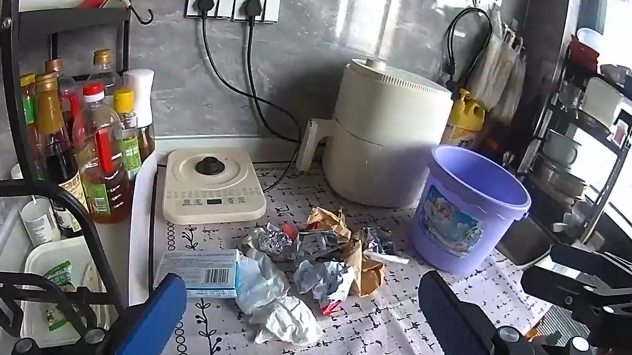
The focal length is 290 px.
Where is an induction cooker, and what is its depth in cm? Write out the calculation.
Location: (213, 186)
Endpoints: (163, 188), (259, 182)
Size in pixels = sqrt((259 - 163)^2 + (188 - 182)^2) = 96 px
Actual size ≈ 16.9 cm
Distance from the camera = focal length * actual size / size in pixels = 290 * 16.9 / 96 = 51.1 cm
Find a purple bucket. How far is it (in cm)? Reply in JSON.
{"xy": [468, 207], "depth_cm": 36.3}
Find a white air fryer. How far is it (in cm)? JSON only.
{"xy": [389, 140], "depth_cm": 48.2}
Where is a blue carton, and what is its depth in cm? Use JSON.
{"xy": [202, 274], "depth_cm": 32.7}
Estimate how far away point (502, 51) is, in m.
0.631
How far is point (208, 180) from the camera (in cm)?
50.0
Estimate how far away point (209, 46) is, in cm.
49.1
